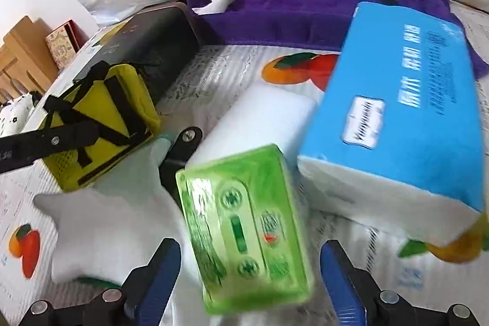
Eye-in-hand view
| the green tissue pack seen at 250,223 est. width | 1.9 inches |
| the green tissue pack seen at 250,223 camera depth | 4.2 inches |
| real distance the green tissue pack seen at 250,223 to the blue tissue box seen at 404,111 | 3.3 inches |
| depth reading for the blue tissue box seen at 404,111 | 4.0 inches |
